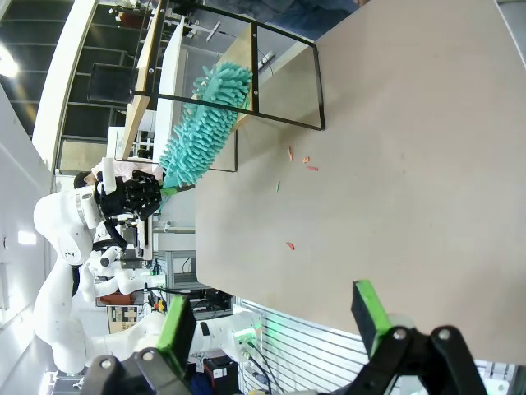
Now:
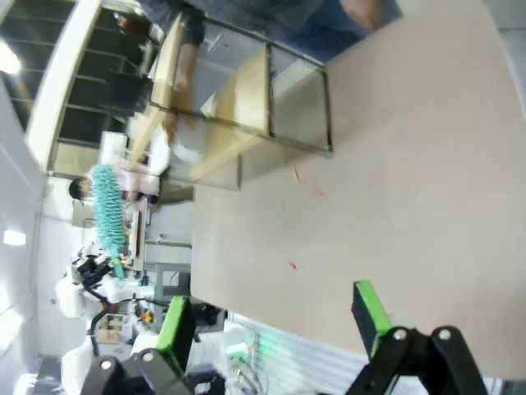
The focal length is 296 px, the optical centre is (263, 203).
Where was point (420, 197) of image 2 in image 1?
[415, 169]
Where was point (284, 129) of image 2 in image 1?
[276, 108]
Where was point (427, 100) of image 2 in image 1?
[418, 68]
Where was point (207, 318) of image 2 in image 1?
[220, 303]
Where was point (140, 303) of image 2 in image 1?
[153, 292]
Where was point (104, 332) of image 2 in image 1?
[119, 325]
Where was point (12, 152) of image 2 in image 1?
[17, 154]
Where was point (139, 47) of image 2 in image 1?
[139, 40]
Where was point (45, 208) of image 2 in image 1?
hidden
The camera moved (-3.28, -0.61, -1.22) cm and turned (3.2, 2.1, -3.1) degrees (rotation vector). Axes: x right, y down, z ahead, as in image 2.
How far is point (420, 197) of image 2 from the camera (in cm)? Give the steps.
In image 1: (415, 169)
Lens distortion: too large to triangulate
Depth ≈ 41.8 cm
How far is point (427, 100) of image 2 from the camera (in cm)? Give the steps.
In image 1: (418, 68)
Lens distortion: too large to triangulate
Depth ≈ 40.9 cm
